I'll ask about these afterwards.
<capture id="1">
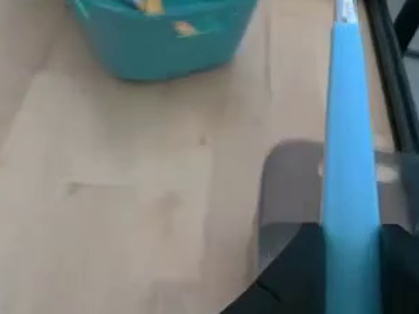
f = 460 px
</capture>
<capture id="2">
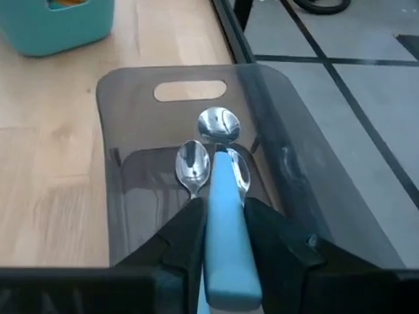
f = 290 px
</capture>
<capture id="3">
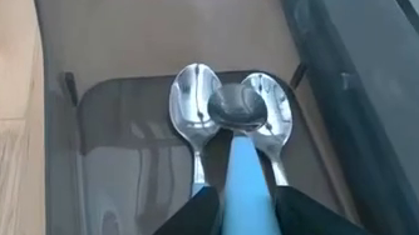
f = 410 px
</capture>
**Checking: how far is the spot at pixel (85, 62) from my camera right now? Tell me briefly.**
Its depth is about 22.6 cm.

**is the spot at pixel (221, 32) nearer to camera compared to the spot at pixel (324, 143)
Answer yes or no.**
no

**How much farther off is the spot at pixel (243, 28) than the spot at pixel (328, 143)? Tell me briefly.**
Roughly 5.0 cm.

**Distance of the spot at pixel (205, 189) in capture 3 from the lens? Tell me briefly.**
The camera is 10.2 cm from the spot at pixel (205, 189) in capture 3.

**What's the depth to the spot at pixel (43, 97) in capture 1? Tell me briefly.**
I'd estimate 37.8 cm.

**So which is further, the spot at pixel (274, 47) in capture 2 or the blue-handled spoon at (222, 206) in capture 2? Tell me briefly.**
Probably the spot at pixel (274, 47) in capture 2.

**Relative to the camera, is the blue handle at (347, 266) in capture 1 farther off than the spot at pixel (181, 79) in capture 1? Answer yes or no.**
no

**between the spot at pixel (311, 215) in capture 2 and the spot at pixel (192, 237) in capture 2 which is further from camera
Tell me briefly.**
The spot at pixel (311, 215) in capture 2 lies farther out.

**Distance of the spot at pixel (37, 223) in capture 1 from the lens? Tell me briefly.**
31.4 cm or so.

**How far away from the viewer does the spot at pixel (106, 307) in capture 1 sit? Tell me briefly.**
28.5 cm or so.

